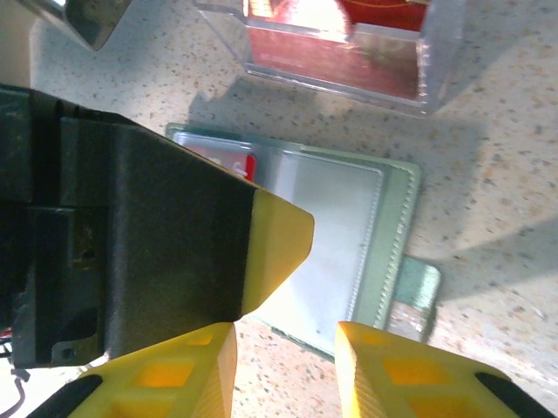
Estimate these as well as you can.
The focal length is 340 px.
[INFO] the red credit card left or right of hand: Left.
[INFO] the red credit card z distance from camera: 183 mm.
